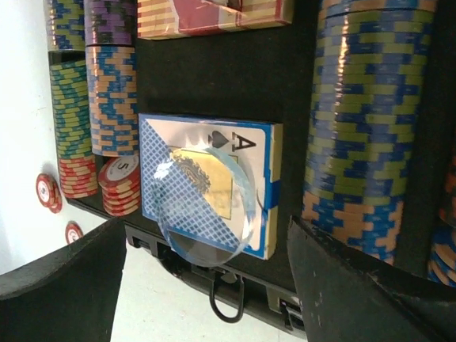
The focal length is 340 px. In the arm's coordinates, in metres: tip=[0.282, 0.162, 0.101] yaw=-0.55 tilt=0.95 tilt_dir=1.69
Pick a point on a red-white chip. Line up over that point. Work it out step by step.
Red-white chip: pixel (70, 228)
Where the gripper would land: (237, 212)
Error right in the image ≈ -0.284 m
Error up in the image ≈ -0.085 m
Image right, in the arm's axes = (cos(yaw), sin(yaw)) = (cos(-0.55), sin(-0.55)) = (0.853, -0.523)
Image up, in the arm's axes = (-sin(yaw), cos(yaw)) = (0.523, 0.853)
Move = error right * image right + error up * image up = -0.284 * (0.853, -0.523) + (-0.085) * (0.523, 0.853) = (-0.287, 0.076) m
Goal = tip + move = (0.282, 0.162) + (-0.287, 0.076) = (-0.005, 0.238) m
Length of the move = sqrt((-0.287)^2 + 0.076^2) = 0.297 m
Lined up to begin with (within 0.02 m)? 0.297 >= 0.02, so no
